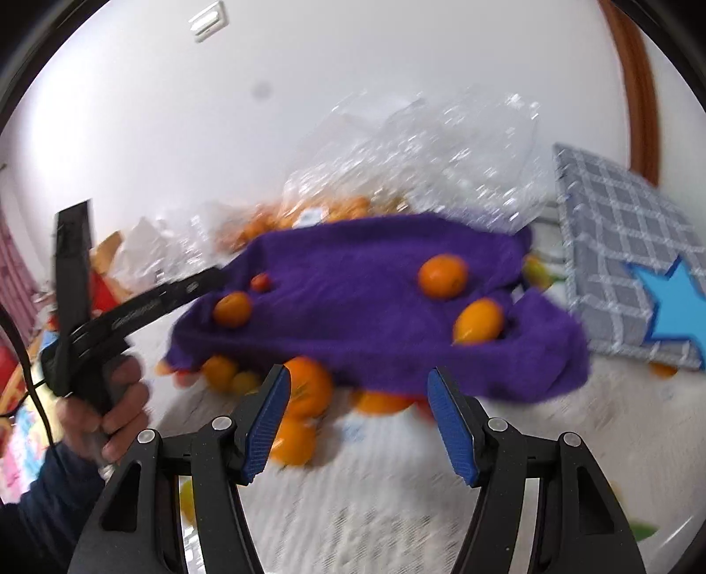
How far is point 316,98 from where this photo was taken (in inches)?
15.17

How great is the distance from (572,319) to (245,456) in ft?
0.63

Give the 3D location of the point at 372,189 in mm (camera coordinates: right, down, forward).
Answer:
(22, -175, 405)

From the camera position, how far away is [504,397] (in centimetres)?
14.7

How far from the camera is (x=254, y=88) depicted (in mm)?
379

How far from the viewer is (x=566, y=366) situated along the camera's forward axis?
0.13 m

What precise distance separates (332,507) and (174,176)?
2.478 ft

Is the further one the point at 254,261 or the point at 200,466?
the point at 254,261

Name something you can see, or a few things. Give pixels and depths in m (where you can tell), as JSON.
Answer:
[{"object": "towel", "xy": [375, 300], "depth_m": 0.254}, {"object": "grey checked cushion", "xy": [626, 274]}]

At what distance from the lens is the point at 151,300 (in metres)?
0.14

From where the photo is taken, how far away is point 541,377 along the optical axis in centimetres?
13.3

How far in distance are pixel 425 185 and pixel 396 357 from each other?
0.25m

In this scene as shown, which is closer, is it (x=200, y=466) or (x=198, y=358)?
(x=200, y=466)

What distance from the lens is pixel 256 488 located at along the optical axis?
0.461 feet

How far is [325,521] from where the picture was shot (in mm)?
118

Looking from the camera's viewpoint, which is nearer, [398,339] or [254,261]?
[398,339]

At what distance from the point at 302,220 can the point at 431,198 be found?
21.4cm

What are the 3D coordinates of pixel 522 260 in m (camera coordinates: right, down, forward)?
(0.139, -0.034, 0.199)
